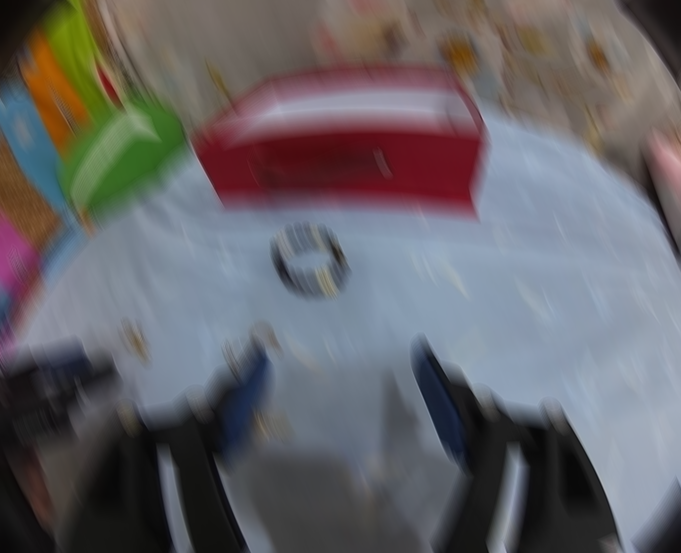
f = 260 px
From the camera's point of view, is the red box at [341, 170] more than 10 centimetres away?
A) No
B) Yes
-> B)
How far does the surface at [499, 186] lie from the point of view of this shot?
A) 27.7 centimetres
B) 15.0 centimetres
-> A)
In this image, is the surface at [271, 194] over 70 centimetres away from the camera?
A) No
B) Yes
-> A)
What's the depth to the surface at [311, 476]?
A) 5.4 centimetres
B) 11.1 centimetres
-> B)
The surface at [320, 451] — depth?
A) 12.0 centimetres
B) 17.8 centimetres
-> A)
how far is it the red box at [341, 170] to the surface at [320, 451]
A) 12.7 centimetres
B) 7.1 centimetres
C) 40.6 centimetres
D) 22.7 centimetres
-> D)
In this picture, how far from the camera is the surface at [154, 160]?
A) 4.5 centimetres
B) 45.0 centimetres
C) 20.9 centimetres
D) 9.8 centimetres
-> B)
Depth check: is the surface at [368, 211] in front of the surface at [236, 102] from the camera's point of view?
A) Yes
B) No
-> A)
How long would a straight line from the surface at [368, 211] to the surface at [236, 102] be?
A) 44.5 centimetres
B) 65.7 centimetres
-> A)
